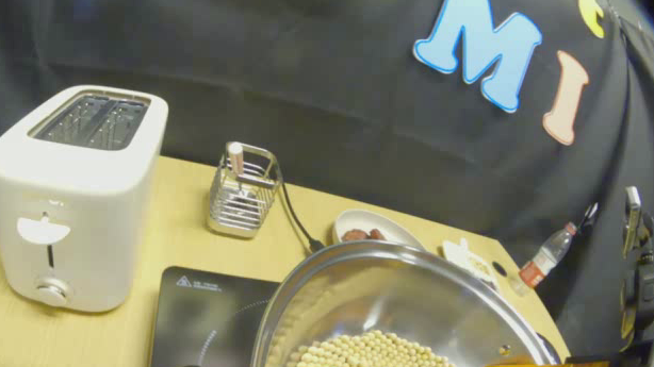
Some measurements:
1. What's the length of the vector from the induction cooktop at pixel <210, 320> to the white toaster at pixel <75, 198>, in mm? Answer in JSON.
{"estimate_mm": 165}
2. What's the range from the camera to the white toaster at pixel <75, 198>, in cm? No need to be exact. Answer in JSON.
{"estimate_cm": 18}
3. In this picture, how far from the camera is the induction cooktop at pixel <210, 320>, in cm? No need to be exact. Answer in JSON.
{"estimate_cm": 26}
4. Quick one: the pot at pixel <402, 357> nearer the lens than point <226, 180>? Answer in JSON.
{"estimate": true}
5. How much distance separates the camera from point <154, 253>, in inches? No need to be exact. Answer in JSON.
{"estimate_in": 14}
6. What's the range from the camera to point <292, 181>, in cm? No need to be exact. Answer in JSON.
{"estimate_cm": 71}
